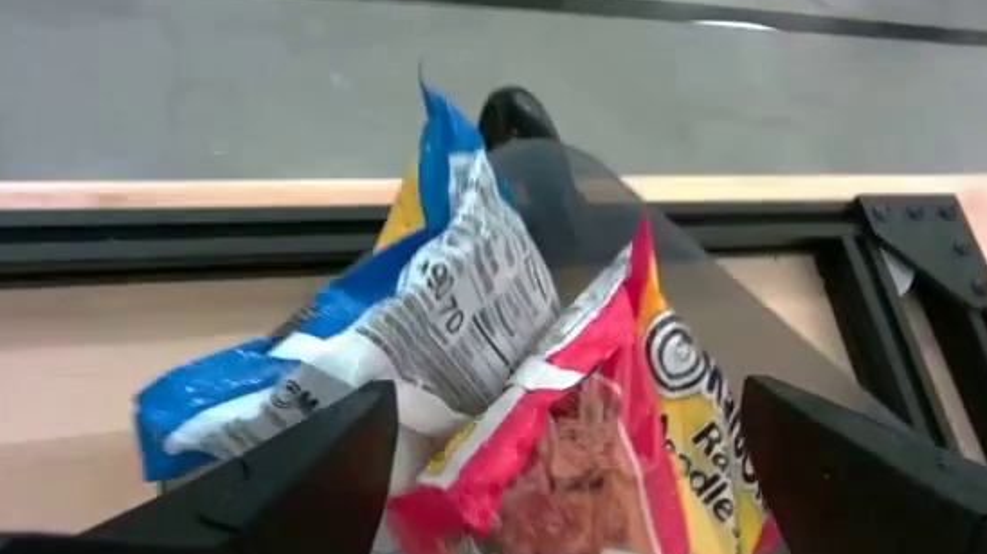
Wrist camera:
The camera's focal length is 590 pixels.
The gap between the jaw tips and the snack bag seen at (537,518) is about 2.6 cm.
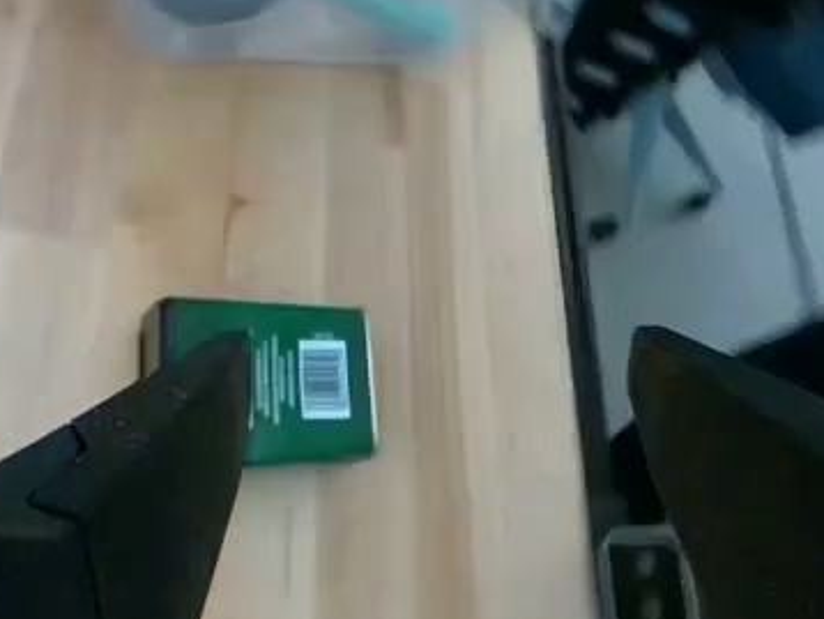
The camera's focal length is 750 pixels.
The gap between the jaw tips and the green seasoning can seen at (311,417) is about 17.0 cm.
